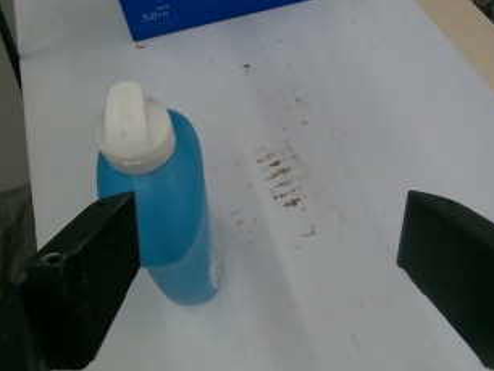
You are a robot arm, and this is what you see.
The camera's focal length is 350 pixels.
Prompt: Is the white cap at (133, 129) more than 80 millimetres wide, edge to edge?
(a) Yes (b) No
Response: b

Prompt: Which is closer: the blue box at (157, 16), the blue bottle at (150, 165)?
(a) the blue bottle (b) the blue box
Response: a

